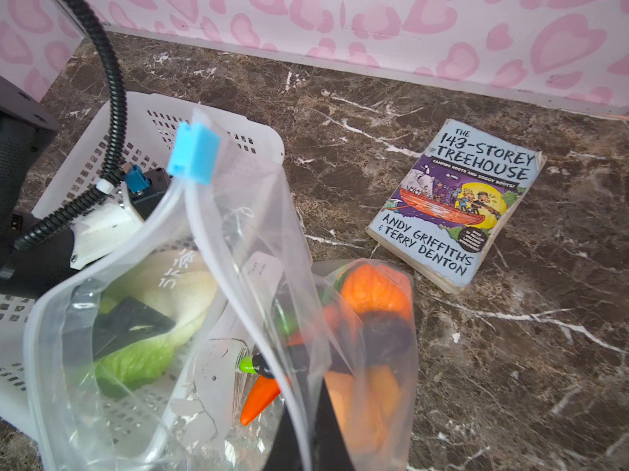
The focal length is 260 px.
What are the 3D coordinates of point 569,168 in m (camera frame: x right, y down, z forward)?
(0.343, -0.084, 0.368)

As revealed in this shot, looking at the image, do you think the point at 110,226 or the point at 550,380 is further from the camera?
the point at 550,380

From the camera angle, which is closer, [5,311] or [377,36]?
[5,311]

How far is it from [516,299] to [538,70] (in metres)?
0.32

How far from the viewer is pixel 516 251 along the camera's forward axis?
342mm

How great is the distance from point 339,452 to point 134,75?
664 millimetres

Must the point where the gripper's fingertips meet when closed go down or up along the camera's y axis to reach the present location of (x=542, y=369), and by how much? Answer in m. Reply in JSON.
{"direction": "down", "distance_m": 0.090}

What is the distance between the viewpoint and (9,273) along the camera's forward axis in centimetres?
17.2

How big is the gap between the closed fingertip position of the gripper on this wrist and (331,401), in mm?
20

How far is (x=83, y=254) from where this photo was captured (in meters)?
0.20

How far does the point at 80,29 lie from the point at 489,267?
0.90m

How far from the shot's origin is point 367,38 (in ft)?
1.43

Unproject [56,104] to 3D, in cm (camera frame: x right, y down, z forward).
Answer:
(-50.6, -23.9, 50.2)

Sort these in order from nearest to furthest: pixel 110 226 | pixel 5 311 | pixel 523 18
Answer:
pixel 110 226 < pixel 5 311 < pixel 523 18

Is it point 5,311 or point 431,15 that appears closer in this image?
point 5,311

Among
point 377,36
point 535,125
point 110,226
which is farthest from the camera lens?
point 377,36

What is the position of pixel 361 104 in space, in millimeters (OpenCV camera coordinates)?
(75, -199, 432)

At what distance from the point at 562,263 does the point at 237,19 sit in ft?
2.02

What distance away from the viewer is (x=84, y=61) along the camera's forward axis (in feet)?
1.74

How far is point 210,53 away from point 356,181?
379mm

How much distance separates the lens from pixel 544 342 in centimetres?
31.1

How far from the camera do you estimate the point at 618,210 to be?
346 mm

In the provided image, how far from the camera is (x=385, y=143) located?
406mm

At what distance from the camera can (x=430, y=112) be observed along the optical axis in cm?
41.5

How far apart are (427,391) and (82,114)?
0.71m

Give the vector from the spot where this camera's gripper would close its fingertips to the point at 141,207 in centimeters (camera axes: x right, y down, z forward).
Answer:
(-13.8, -7.2, 11.7)

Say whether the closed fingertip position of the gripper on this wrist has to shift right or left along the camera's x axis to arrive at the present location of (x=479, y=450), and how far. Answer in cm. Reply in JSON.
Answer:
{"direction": "right", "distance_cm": 17.9}
